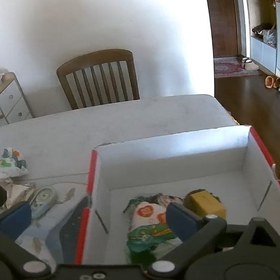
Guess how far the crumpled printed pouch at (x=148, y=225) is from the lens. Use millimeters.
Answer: 269 mm.
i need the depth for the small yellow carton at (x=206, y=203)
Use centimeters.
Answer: 31.6 cm.
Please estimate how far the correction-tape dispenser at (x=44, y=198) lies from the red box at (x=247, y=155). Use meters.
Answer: 0.412 m.
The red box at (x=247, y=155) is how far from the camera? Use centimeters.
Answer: 36.9 cm.
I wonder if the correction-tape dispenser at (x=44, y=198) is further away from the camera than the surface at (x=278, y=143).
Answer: No.
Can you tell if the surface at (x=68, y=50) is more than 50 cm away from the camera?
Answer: Yes.
